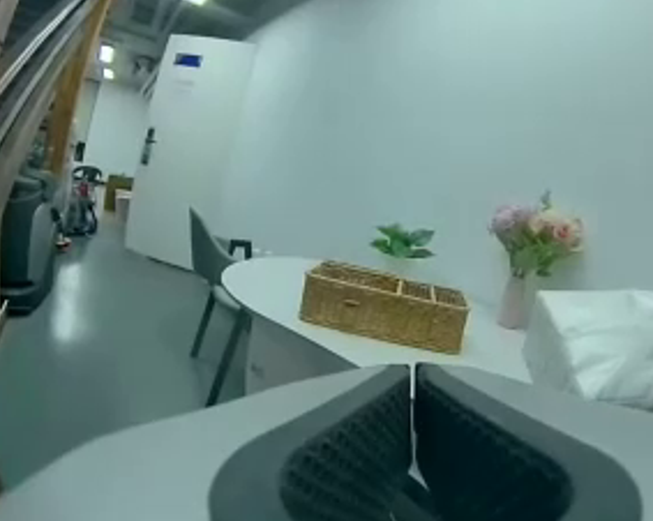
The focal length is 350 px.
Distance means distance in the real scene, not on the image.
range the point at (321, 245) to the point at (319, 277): 104.0 centimetres
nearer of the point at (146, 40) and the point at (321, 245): the point at (321, 245)
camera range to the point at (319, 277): 66.5 centimetres
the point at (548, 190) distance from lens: 80.2 centimetres
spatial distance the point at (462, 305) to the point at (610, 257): 41.7 centimetres
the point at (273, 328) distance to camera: 67.8 centimetres
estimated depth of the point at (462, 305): 66.9 centimetres
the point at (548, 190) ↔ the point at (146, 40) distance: 483.6 centimetres
